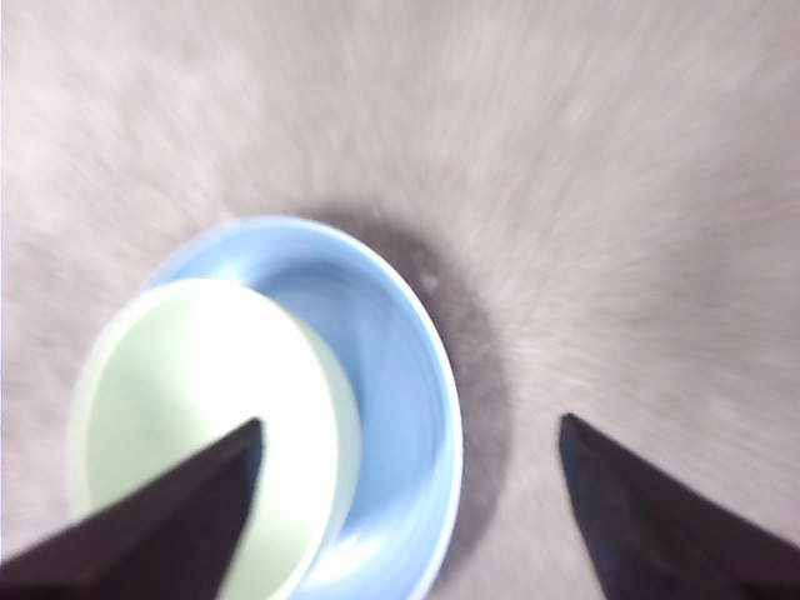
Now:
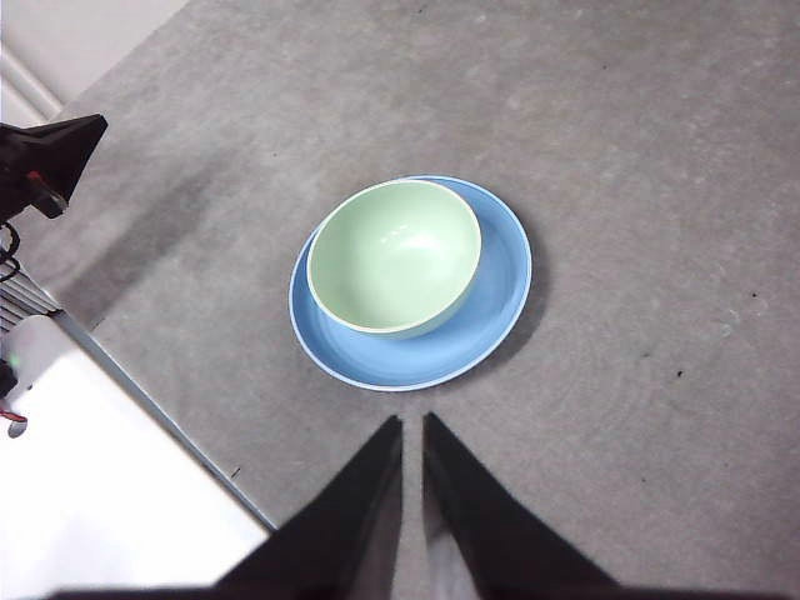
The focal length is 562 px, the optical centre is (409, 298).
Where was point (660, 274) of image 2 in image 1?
[727, 342]
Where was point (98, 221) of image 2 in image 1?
out of view
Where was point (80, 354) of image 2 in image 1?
out of view
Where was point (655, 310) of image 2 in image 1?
[731, 432]
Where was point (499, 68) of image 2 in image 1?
out of view
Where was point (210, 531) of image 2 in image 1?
out of view
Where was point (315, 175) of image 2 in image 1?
[109, 235]
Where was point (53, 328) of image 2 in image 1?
out of view
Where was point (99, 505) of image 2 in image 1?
out of view
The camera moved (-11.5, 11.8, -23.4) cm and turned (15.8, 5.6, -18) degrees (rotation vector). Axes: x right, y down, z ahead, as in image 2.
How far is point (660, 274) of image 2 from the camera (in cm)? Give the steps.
Same point in image 1: (727, 342)
Lens distortion: small
Without the rotation = (727, 342) rotated by (-15.8, -5.6, 18) degrees = (628, 591)
Parallax in y = 591 - 274 = 317 px
Pixels from centre = 591 - 298 = 293 px
Depth = (focal length * move down - pixels from centre * move ahead) / parallax = (562 * 11.8 - 293 * (-23.4)) / 317 = (6631.6 - (-6856.2)) / 317 = 13487.8 / 317 = 42.5 cm
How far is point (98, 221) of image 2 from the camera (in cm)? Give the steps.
Same point in image 1: out of view, so can't triangulate
Depth ~ 60.8 cm
